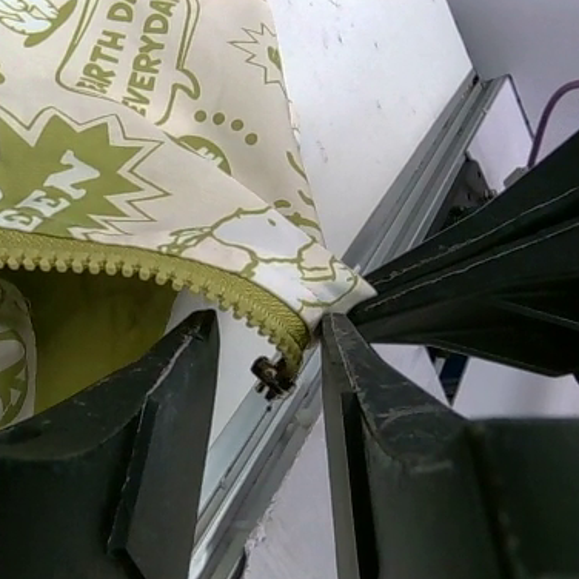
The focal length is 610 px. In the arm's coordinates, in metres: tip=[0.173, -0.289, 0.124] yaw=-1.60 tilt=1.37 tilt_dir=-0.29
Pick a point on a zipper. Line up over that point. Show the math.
Zipper: pixel (288, 333)
Spot straight below the gripper: (267, 324)
Offset right in the image ~ -0.006 m (measured parallel to the ground, though from here the point appears right of the landing spot)
Offset up in the image ~ -0.005 m
Image right, in the arm's axes = (cos(yaw), sin(yaw)) = (cos(-1.60), sin(-1.60)) = (-0.029, -1.000)
Image up, in the arm's axes = (-sin(yaw), cos(yaw)) = (1.000, -0.029)
Move = offset right * image right + offset up * image up = -0.006 * (-0.029, -1.000) + (-0.005) * (1.000, -0.029) = (-0.005, 0.006) m
Goal = tip + move = (0.173, -0.289) + (-0.005, 0.006) = (0.168, -0.283) m
Distance to move = sqrt((-0.005)**2 + 0.006**2) = 0.008 m
Already lined up (within 0.02 m)? 0.008 < 0.02, so yes
